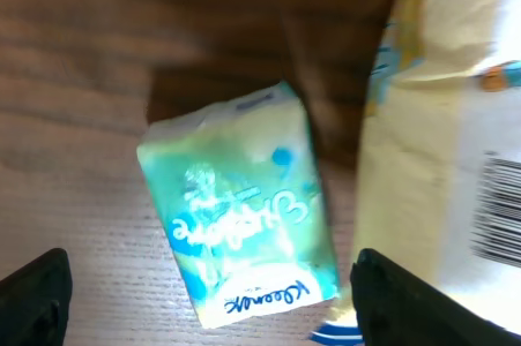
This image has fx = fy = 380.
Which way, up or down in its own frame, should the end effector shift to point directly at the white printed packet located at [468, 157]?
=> up
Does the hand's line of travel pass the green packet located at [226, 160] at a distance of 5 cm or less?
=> yes
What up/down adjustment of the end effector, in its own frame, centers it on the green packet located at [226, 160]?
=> up 0.023 m
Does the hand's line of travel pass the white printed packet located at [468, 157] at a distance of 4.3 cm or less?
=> no
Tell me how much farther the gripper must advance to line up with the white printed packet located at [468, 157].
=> 0.013 m
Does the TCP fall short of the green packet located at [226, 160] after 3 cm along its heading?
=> no
